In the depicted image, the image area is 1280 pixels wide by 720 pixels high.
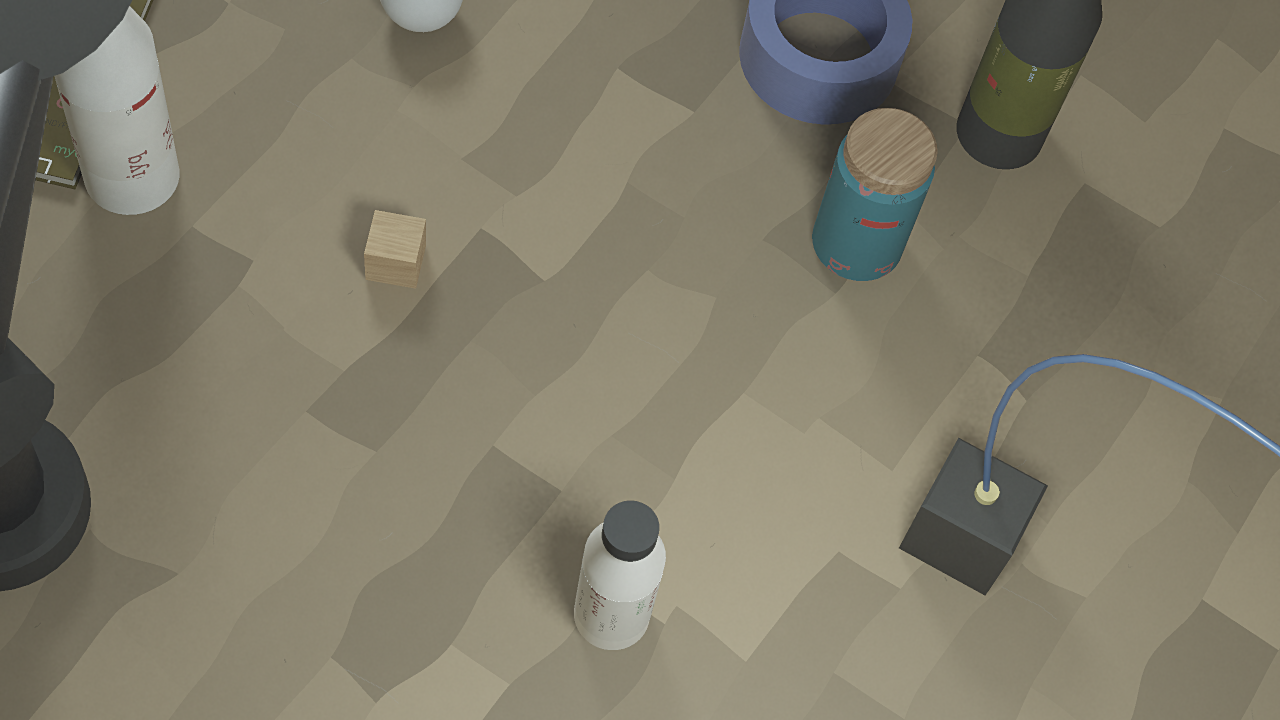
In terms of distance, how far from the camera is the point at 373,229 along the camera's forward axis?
4.169 feet

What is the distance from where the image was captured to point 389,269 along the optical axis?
1.274 m

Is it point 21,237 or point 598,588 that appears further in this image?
point 598,588

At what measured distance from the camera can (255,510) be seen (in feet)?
3.977

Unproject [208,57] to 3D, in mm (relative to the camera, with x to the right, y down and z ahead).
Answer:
(-286, -201, 1357)

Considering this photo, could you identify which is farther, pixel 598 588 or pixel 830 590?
pixel 830 590

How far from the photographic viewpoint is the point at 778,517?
124.1 cm

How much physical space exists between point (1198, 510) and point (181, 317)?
64.2cm

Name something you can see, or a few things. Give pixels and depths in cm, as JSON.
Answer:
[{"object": "cube", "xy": [395, 249], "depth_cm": 126.5}, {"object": "jar", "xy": [874, 194], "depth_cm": 123.2}]

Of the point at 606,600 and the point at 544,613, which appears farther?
the point at 544,613

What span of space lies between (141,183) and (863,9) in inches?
19.53

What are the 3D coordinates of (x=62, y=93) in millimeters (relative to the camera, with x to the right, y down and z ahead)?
(-338, -156, 1197)

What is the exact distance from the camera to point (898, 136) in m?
1.232

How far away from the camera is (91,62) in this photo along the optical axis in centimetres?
116.2

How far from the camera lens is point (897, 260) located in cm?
131.4

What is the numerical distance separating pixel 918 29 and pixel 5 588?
0.709m

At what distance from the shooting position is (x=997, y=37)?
128.5 centimetres

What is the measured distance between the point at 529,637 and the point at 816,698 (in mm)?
171
